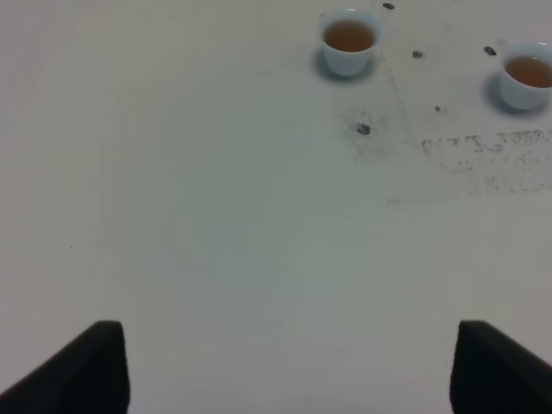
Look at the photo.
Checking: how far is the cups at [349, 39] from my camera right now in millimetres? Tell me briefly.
Maybe 502 mm.
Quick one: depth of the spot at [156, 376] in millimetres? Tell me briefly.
About 350 mm.
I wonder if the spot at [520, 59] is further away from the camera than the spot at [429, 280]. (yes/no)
yes
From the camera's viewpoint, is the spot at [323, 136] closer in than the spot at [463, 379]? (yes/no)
no
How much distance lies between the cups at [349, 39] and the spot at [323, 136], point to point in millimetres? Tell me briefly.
About 108 mm, straight-line.
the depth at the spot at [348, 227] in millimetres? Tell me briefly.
It's 414 mm away.
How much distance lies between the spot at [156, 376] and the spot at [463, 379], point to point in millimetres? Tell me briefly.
Best guess: 273 mm.
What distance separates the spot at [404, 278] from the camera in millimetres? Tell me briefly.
Depth: 391 mm.
